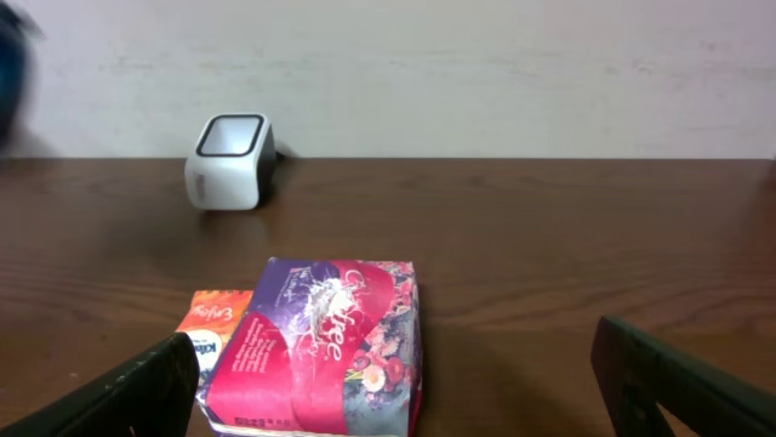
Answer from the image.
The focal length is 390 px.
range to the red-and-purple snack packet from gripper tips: 14cm.
